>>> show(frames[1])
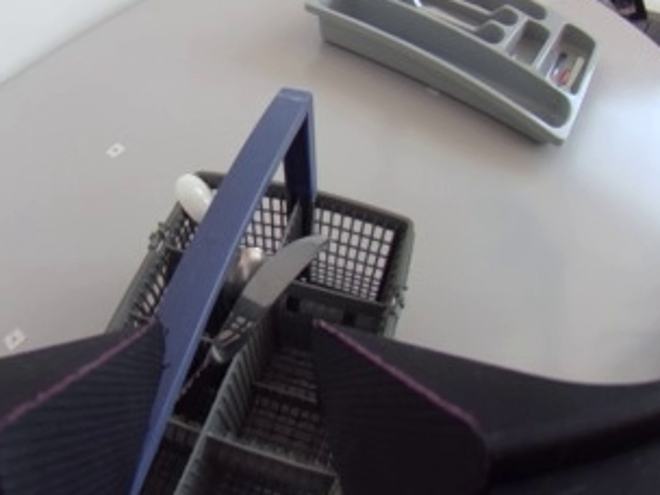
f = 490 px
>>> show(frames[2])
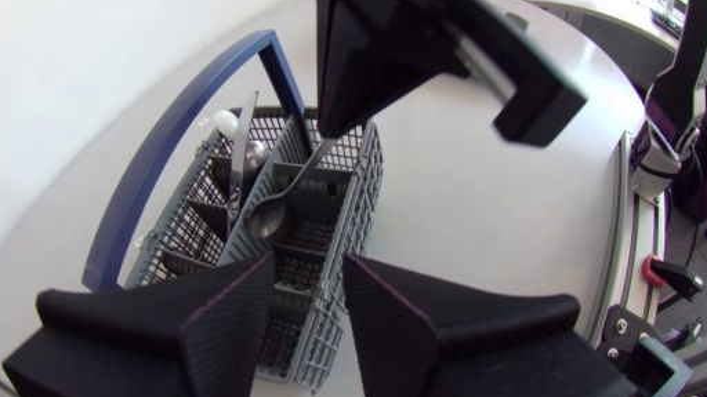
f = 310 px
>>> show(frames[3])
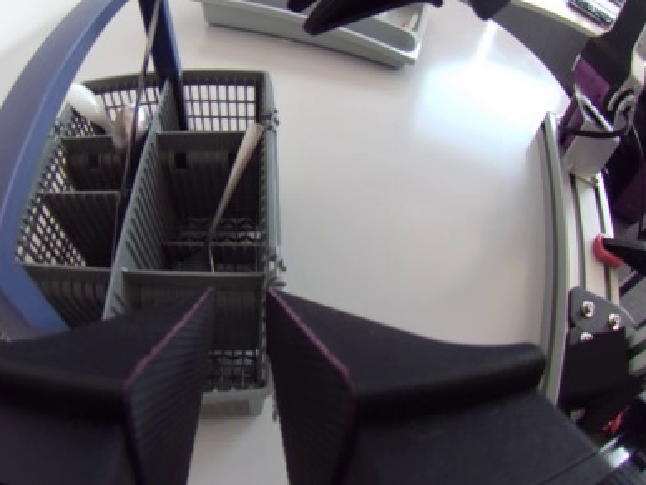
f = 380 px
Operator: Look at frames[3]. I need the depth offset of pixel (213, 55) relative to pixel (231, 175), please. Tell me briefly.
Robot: by 22.6 cm
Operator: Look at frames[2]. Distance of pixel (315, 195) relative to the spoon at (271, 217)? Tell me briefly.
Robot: Close to 4.8 cm.
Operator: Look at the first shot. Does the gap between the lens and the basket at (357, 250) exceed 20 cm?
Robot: yes
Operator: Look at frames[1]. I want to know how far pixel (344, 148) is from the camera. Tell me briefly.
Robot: About 50.5 cm.
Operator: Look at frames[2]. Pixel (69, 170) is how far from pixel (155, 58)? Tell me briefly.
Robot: 33.0 cm
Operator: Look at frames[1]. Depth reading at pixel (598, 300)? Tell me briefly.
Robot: Roughly 41.6 cm.
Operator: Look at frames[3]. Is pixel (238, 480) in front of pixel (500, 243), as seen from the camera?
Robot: yes
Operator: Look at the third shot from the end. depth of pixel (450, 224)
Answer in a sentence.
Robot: I'd say 45.6 cm.
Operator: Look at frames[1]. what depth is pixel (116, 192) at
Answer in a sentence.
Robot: The depth is 45.9 cm.
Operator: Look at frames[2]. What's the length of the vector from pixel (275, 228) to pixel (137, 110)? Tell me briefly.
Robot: Looks like 54.1 cm.
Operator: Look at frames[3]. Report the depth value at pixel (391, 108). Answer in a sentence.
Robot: Its depth is about 43.6 cm.
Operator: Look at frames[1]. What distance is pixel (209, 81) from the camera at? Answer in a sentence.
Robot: The camera is 56.3 cm from pixel (209, 81).
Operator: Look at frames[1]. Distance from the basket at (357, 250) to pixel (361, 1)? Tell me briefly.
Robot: Estimated: 42.1 cm.
